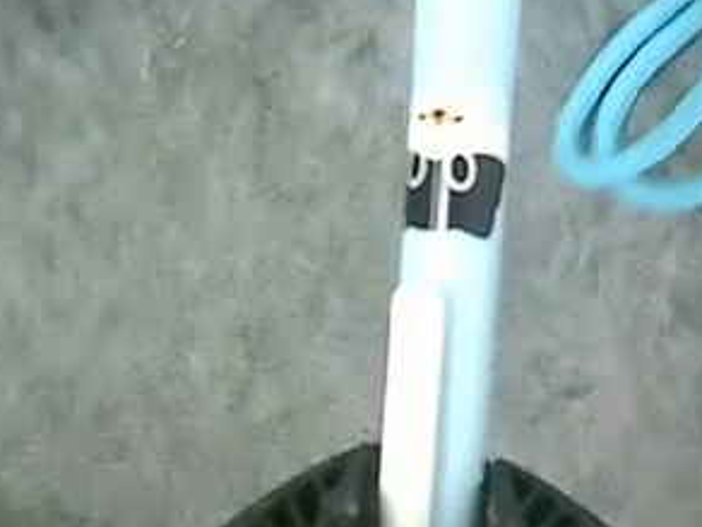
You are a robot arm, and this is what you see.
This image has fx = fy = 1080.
The picture puts point column 462, row 95 at a depth of 4.7 inches.
The picture puts point column 121, row 25 at a depth of 9.3 inches.
The picture puts point column 515, row 246 at a depth of 9.4 inches.
The picture puts point column 465, row 42 at a depth of 4.6 inches.
The picture puts point column 397, row 196 at a depth of 9.4 inches.
